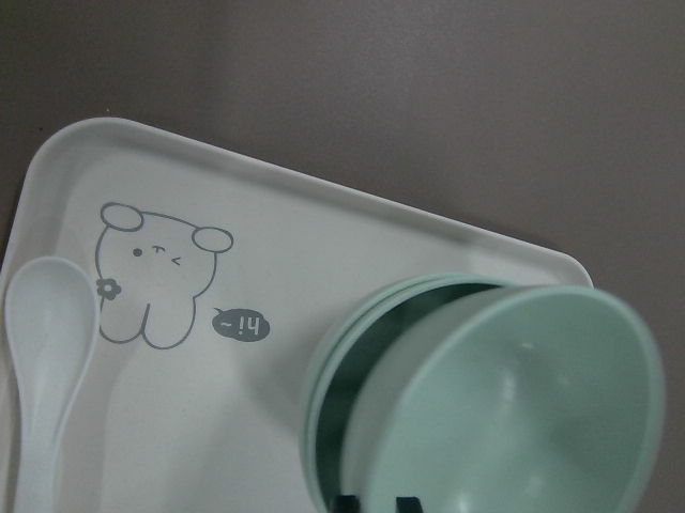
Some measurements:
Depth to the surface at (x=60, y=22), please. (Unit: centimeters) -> ~21 centimeters.
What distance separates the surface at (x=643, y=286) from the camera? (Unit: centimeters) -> ~33 centimeters.
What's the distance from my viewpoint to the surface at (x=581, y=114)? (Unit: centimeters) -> ~30 centimeters.
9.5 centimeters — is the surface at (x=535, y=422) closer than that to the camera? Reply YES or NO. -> NO.
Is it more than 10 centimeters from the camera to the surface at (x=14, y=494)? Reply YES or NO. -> YES.
